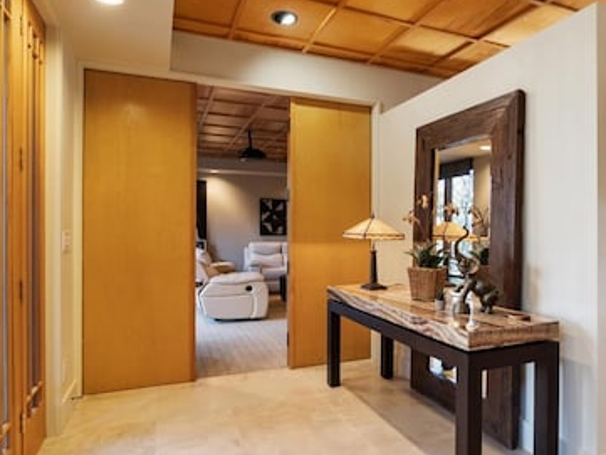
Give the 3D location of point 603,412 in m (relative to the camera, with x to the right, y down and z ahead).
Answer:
(1.45, 0.89, 1.96)

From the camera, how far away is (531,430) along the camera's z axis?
228 centimetres

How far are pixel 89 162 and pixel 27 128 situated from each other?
1127 mm

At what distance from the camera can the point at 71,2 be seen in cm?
258

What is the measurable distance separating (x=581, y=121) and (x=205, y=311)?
5.16 metres

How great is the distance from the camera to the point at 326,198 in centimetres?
411

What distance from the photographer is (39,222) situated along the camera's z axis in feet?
8.60

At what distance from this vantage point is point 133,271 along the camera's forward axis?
3577 mm

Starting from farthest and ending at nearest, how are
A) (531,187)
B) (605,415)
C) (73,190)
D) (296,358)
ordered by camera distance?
1. (296,358)
2. (73,190)
3. (531,187)
4. (605,415)

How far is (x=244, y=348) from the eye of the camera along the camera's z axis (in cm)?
473

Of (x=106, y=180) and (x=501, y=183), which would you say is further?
(x=106, y=180)

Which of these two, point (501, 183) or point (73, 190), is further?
point (73, 190)

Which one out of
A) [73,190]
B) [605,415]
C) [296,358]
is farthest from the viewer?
[296,358]

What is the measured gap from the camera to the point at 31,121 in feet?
8.06

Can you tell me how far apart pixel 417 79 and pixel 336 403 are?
3135mm

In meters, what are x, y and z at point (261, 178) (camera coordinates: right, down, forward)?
(-0.89, -1.09, 10.24)

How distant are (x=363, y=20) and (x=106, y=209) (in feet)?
7.92

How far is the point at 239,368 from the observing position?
13.2 ft

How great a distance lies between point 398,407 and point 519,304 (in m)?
1.16

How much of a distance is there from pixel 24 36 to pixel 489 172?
2599 millimetres

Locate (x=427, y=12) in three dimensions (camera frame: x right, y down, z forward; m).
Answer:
(0.91, -1.54, 3.14)

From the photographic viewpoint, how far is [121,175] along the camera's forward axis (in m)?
3.56

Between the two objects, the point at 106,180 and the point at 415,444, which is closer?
the point at 415,444
